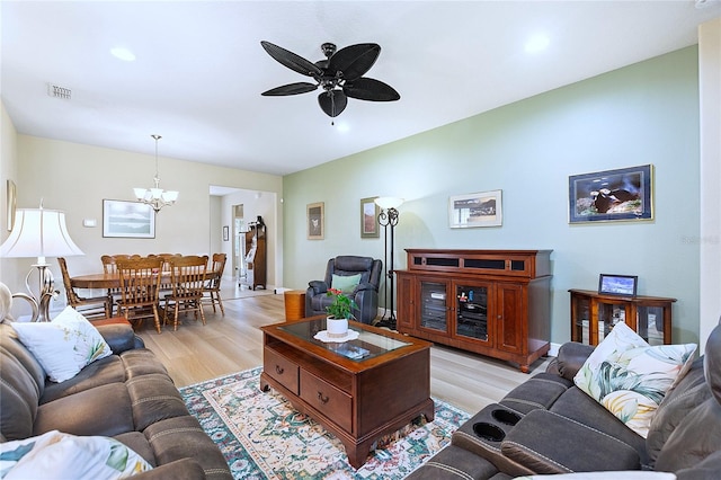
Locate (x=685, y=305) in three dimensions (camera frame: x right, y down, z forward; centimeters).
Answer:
(259, 53, 252)

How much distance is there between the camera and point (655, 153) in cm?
265

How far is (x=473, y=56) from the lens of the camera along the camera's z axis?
8.59ft

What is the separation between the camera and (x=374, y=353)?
6.51 ft

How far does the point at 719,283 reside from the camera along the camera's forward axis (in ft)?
7.07

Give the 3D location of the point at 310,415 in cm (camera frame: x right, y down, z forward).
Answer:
(-31, 108, 195)

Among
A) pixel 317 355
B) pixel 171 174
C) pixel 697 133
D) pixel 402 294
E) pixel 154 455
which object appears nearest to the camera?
pixel 154 455

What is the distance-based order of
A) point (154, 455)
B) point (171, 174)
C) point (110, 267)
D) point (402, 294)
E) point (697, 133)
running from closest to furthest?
point (154, 455) < point (697, 133) < point (402, 294) < point (110, 267) < point (171, 174)

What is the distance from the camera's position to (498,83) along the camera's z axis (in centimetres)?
306

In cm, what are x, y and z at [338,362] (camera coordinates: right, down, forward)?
(-13, 71, 184)

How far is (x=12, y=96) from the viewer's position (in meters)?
3.30

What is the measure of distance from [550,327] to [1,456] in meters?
3.75

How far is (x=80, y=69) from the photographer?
9.11ft

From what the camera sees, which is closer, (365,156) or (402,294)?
(402,294)

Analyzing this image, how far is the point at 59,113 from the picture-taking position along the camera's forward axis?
374 cm

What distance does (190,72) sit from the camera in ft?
9.27

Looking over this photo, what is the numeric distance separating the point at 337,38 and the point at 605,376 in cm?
269

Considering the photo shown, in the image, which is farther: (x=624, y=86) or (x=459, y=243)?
(x=459, y=243)

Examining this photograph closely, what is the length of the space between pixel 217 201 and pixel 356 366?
971cm

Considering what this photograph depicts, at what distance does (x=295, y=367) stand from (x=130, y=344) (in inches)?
46.3

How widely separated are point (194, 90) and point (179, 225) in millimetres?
3447

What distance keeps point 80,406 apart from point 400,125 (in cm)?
396

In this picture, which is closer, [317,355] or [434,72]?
[317,355]
